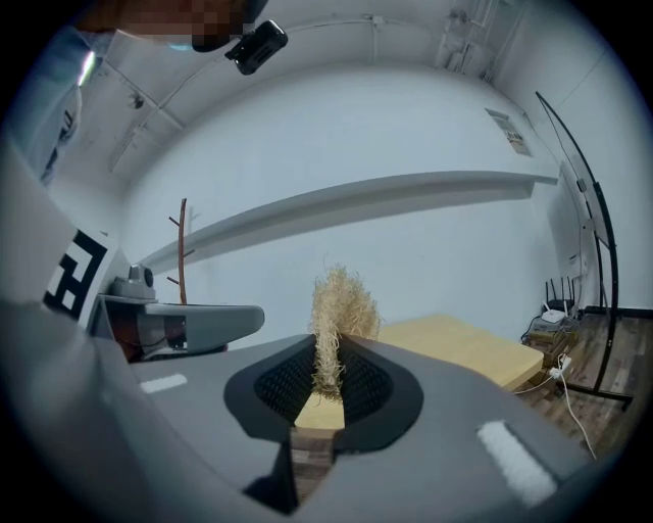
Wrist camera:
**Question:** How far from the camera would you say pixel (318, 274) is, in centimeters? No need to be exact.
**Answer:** It's roughly 82 cm from the lens.

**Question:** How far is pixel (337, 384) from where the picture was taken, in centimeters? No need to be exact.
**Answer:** 9 cm, roughly.

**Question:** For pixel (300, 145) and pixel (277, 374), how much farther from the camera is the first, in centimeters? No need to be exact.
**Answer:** Depth difference is 70 cm.

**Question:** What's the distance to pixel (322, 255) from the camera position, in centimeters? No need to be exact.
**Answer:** 83 cm from the camera.

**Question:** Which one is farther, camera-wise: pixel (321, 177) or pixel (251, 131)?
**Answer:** Pixel (251, 131) is more distant.

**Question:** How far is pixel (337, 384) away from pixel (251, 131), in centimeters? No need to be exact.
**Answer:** Roughly 137 cm.

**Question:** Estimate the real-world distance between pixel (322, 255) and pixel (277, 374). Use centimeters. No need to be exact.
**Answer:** Roughly 77 cm in a straight line.

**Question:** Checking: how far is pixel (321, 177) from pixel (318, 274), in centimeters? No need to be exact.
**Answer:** I'd say 50 cm.

